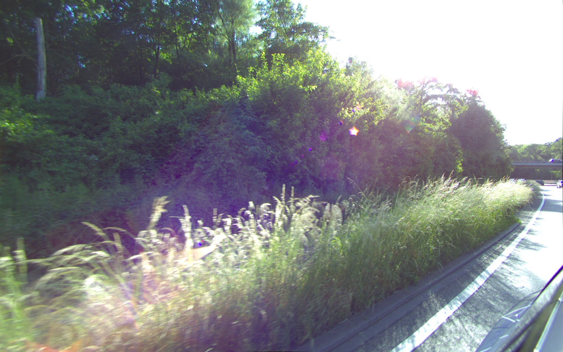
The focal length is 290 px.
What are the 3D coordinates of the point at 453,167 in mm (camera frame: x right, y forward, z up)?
(12893, 21400, 363)

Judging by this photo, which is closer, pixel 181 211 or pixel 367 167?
pixel 181 211

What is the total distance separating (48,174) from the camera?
721 cm

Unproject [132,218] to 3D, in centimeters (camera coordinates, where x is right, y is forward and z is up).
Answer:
(-277, 556, -84)

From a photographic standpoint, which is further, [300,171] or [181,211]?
[300,171]

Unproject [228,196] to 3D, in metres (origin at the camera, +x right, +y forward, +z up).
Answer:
(-1.15, 6.88, -0.53)

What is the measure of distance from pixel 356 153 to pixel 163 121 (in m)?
7.46

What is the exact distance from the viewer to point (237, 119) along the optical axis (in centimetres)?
833

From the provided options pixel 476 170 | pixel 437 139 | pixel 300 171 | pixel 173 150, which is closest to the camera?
pixel 173 150

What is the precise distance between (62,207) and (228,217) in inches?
119

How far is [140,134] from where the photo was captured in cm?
832

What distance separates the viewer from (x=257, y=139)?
8.99 meters

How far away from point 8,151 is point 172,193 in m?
3.76

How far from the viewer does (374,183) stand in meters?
11.7

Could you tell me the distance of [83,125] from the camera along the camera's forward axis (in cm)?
1079

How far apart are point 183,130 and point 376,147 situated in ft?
26.0

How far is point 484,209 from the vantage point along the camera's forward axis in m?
6.97

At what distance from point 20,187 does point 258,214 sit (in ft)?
16.6

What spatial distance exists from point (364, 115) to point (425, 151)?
6.59m

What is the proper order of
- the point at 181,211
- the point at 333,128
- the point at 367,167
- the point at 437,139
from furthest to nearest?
the point at 437,139 → the point at 367,167 → the point at 333,128 → the point at 181,211

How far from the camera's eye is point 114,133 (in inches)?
344

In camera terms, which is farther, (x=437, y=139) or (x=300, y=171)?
(x=437, y=139)

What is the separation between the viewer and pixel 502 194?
8.46m
